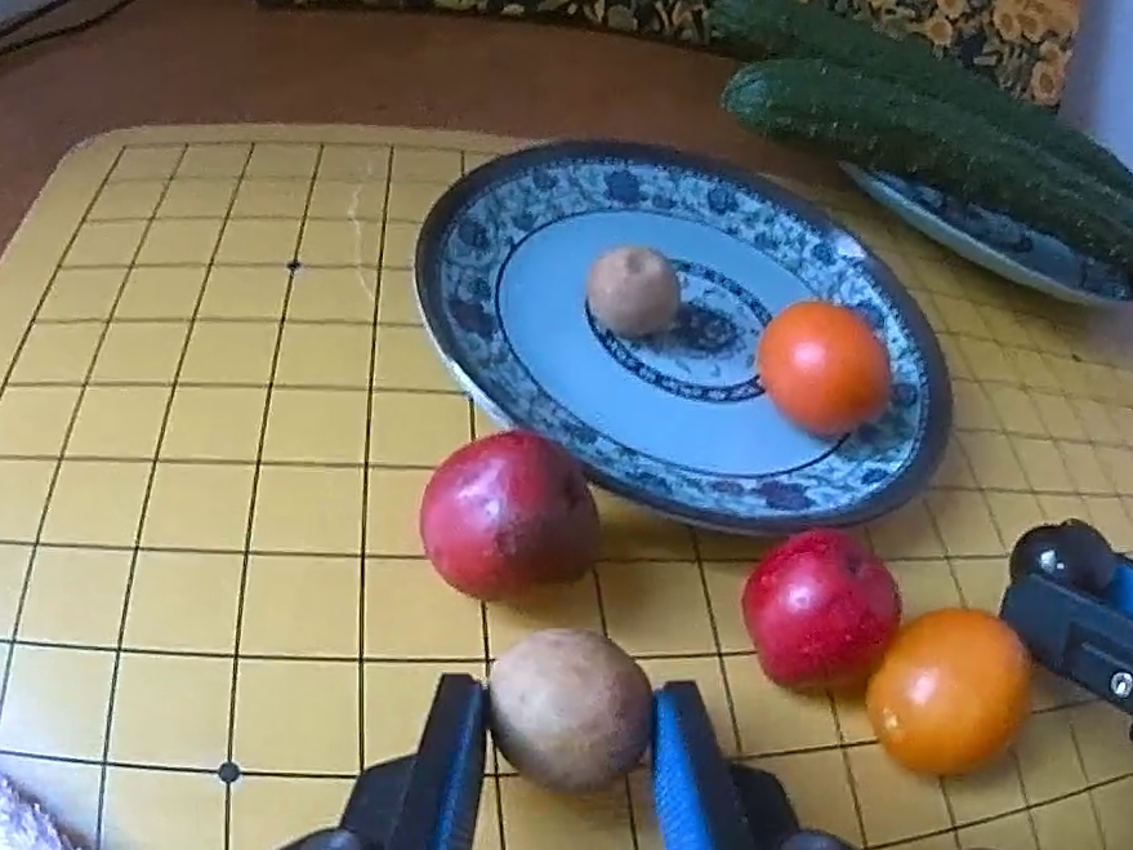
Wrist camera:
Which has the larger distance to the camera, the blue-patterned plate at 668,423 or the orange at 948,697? the blue-patterned plate
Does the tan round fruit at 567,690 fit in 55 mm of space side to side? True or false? true
